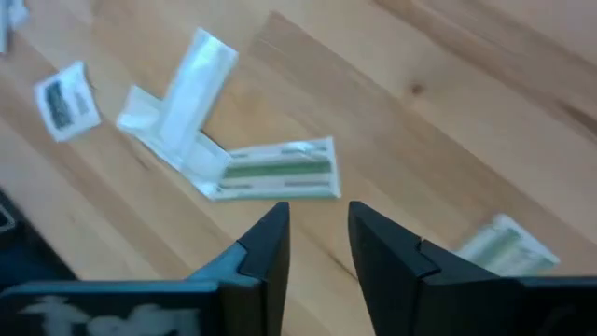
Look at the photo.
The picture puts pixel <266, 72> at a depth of 18.2 cm.
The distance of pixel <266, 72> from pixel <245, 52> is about 1.8 cm.
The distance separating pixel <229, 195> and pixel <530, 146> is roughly 16.8 cm.
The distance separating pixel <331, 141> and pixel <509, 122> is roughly 8.7 cm.
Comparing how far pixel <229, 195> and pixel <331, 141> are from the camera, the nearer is pixel <331, 141>.
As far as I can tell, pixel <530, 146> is 14.1 cm from the camera.
